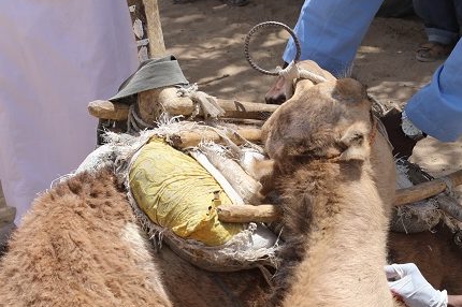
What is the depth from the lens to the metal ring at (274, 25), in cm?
342.2
